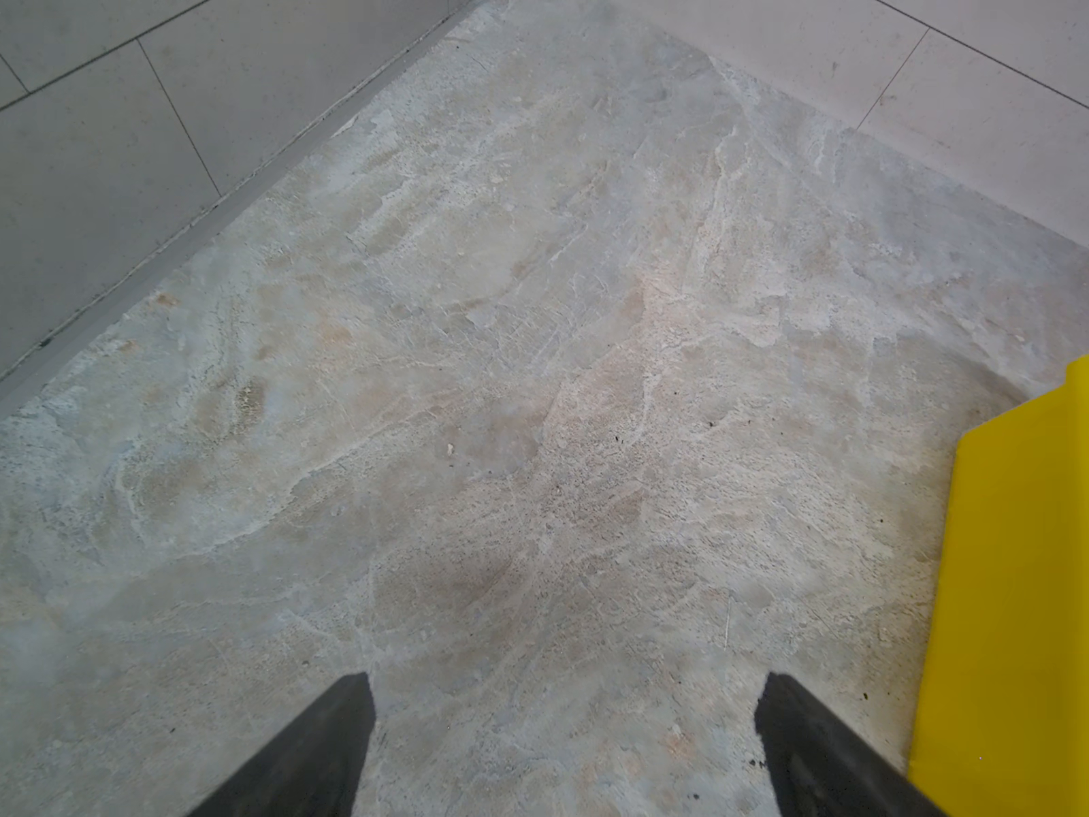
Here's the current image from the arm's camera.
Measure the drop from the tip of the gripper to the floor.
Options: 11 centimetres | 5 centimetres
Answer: 11 centimetres
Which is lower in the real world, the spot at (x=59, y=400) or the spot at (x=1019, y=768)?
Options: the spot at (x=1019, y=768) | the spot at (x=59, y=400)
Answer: the spot at (x=59, y=400)
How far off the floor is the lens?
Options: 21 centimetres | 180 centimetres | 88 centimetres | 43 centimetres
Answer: 21 centimetres
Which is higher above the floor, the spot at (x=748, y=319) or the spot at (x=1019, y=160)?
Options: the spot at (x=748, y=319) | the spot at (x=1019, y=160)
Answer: the spot at (x=1019, y=160)
